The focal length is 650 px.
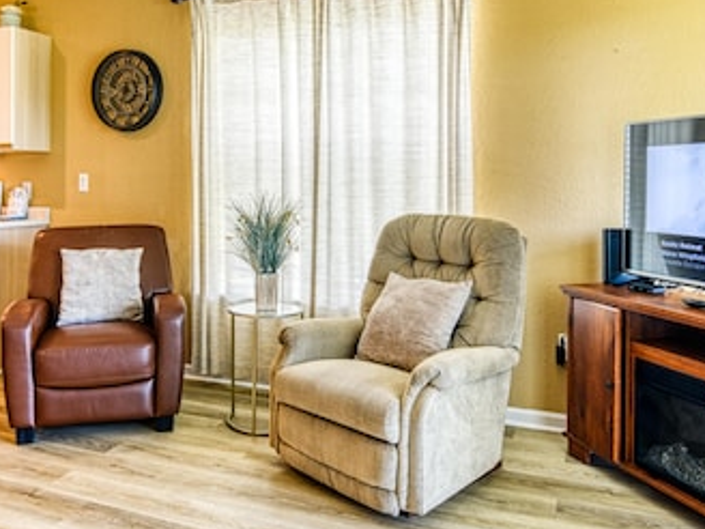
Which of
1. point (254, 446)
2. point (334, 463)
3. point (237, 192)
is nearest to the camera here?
point (334, 463)

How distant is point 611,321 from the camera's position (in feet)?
8.96

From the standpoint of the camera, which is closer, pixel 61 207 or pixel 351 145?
pixel 351 145

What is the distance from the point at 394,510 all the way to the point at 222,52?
8.23 feet

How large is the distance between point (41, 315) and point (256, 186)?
4.23ft

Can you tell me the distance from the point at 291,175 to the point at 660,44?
6.09 ft

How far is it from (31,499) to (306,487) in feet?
3.41

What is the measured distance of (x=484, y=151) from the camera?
128 inches

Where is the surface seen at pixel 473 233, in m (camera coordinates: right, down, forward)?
(0.50, -0.14, 2.84)

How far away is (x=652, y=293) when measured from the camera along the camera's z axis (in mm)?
2769

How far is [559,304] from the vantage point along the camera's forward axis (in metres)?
3.27

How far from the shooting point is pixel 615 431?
109 inches

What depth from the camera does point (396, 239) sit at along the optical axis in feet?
10.1

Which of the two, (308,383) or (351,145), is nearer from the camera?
(308,383)

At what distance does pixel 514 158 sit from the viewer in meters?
3.22

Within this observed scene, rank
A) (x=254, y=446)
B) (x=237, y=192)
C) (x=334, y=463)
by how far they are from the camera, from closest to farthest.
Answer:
(x=334, y=463), (x=254, y=446), (x=237, y=192)

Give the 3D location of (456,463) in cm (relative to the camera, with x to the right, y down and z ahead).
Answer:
(36, 70, 252)

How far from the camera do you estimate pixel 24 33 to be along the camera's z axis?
3.79m

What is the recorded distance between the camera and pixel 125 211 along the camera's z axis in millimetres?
3959

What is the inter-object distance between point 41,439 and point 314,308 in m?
1.45

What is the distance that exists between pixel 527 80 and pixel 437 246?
954 millimetres

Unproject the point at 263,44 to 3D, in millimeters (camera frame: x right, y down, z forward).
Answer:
(-497, -1224, 3471)
